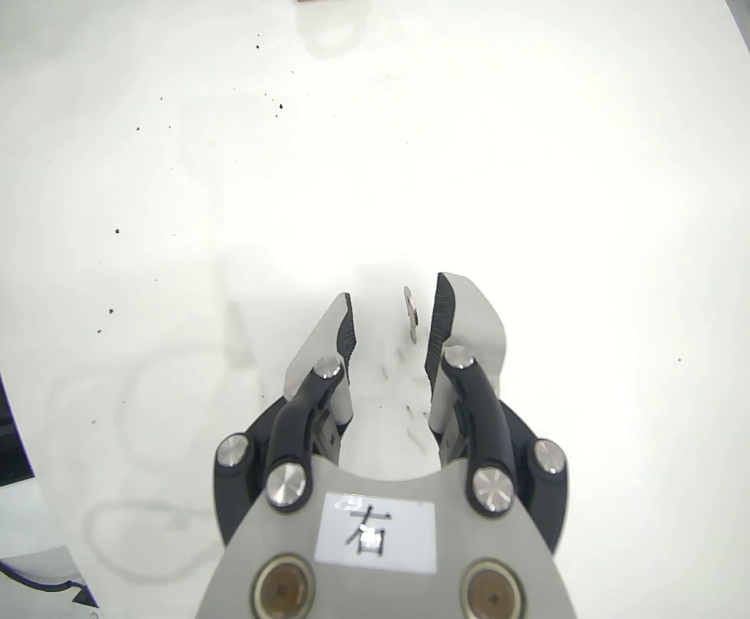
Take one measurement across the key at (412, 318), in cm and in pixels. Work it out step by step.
Real span: about 3.0 cm
Opposite edges: (408, 287), (416, 342)
Span in pixels = sqrt((416 - 408)^2 + (342 - 287)^2) = 56 px
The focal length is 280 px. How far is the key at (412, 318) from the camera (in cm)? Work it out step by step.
Depth = focal length * real span / span in pixels = 280 * 3.0 / 56 = 15.0 cm
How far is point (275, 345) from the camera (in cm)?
14.1
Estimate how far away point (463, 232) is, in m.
0.154
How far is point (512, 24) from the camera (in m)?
0.162
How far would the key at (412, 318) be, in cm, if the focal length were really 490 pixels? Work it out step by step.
Depth = focal length * real span / span in pixels = 490 * 3.0 / 56 = 26.2 cm
